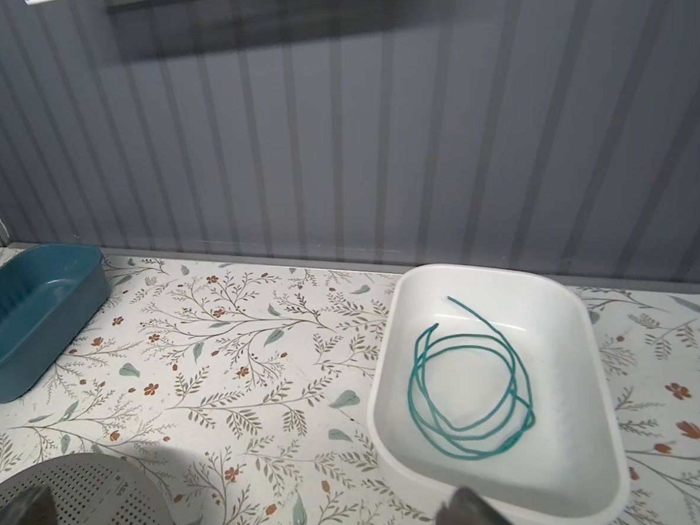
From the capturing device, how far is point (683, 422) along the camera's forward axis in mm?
411

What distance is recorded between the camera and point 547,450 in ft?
1.242

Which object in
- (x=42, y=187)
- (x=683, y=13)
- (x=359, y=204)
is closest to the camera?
(x=683, y=13)

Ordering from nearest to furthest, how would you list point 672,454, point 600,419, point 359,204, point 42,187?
point 600,419 < point 672,454 < point 359,204 < point 42,187

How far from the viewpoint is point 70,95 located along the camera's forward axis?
0.527 meters

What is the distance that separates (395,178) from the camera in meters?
0.550

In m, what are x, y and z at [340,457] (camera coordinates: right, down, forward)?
(-0.012, 0.165, 0.363)

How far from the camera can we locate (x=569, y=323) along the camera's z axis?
42.9cm

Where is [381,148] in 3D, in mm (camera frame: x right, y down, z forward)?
(32, -133, 529)

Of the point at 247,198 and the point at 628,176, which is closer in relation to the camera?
the point at 628,176

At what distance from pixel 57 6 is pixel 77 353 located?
0.432 metres

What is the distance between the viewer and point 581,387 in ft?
1.249

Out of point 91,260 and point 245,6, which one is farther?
point 91,260

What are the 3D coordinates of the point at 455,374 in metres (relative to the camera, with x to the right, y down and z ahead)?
(0.100, 0.107, 0.438)

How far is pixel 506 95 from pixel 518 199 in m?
0.119

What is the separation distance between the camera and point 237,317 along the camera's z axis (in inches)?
19.80

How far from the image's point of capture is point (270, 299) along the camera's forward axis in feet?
1.742

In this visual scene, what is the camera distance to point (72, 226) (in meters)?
0.667

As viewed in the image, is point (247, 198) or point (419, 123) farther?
point (247, 198)

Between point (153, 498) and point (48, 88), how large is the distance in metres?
0.580

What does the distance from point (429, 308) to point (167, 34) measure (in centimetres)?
44.5

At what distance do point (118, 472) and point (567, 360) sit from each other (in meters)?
0.399

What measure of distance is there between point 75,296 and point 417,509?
17.59 inches
